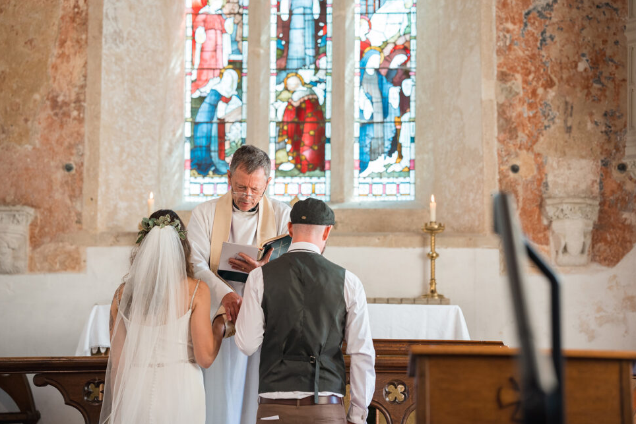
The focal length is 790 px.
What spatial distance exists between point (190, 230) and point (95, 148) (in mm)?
3475

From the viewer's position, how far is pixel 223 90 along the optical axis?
27.6 ft

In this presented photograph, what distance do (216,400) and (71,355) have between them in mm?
3709

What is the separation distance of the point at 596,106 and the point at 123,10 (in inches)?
183

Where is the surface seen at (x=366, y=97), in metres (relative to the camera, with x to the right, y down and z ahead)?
(0.51, -1.20, 8.27)

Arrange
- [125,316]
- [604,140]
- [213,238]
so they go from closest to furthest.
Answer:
1. [125,316]
2. [213,238]
3. [604,140]

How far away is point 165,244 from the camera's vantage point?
11.3 ft

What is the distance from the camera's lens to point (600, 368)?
7.05ft

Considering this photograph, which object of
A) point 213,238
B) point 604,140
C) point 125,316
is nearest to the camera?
point 125,316

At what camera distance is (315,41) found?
8.44m

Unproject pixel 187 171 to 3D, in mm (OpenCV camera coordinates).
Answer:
(-1379, -424, 8292)

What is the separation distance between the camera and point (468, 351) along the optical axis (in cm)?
214

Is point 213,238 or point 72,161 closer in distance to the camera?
point 213,238

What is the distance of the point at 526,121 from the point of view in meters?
7.23

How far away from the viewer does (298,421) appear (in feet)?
10.1

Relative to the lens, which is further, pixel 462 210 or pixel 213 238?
pixel 462 210

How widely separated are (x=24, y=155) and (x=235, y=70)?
236cm

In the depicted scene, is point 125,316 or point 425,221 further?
point 425,221

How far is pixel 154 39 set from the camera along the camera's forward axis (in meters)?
8.15

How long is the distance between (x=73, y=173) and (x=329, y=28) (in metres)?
3.07

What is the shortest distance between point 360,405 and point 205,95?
577 cm

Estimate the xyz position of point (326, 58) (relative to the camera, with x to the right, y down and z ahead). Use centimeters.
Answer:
(9, -164, 839)

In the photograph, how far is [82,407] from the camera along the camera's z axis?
4.08m
